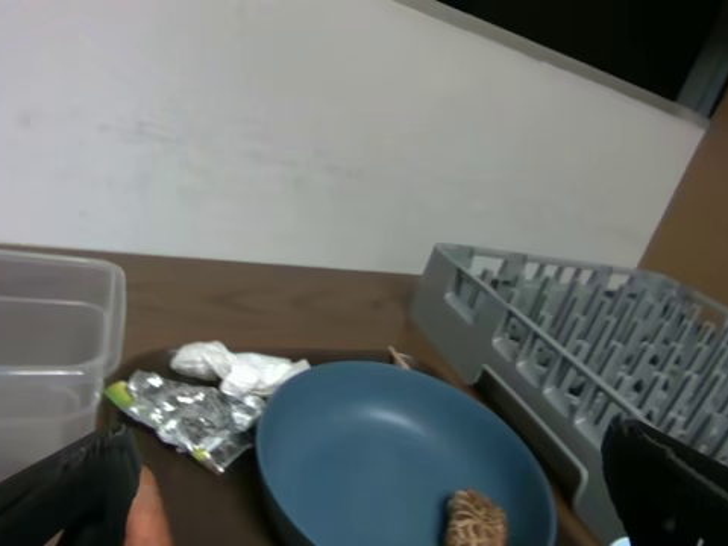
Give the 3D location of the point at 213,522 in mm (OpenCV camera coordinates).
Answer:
(-90, 148, 293)

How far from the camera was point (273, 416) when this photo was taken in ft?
1.084

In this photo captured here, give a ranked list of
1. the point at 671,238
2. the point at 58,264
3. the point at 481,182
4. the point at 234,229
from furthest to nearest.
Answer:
the point at 671,238, the point at 481,182, the point at 234,229, the point at 58,264

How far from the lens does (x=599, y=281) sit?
0.769 meters

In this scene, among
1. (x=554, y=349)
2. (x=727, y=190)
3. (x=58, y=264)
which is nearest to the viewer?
(x=58, y=264)

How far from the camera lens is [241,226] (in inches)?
24.60

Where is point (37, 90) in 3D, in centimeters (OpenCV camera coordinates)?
(-31.5, -17.6, 47.7)

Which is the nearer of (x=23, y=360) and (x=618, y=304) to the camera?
(x=23, y=360)

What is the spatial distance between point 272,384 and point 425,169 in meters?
0.426

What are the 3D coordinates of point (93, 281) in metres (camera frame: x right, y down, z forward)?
(-0.185, 0.006, 0.339)

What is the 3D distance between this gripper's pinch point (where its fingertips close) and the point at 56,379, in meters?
0.207

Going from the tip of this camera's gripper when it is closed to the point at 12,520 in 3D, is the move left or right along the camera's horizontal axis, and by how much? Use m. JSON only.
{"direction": "left", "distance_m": 0.047}

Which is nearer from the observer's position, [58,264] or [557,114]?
[58,264]

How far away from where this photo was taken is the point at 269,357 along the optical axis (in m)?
0.439

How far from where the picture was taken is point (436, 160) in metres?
0.704

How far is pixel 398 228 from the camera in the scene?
28.69 inches

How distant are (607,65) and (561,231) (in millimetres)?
282

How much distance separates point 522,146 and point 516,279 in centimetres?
21.8

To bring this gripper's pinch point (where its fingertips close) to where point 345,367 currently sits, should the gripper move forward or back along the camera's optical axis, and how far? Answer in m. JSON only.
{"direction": "forward", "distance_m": 0.302}

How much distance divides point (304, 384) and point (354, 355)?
0.130 m

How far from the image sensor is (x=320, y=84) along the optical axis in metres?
0.588

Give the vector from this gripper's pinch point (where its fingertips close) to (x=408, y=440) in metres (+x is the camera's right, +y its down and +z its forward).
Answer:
(0.036, 0.103, 0.307)

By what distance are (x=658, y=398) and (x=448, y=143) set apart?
16.83 inches

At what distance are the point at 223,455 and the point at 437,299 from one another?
327 mm

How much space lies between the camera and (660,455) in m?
0.077

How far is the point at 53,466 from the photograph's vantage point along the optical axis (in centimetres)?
7.5
